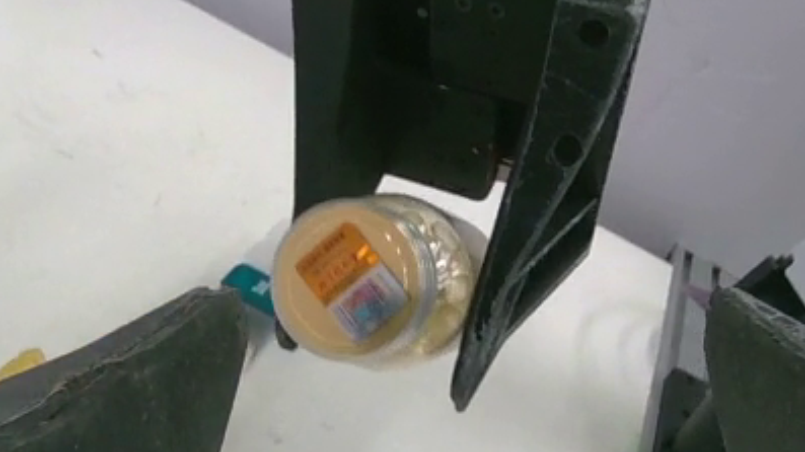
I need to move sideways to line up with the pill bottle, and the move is 0.023 m left.
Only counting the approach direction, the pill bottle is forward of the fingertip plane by 0.029 m.
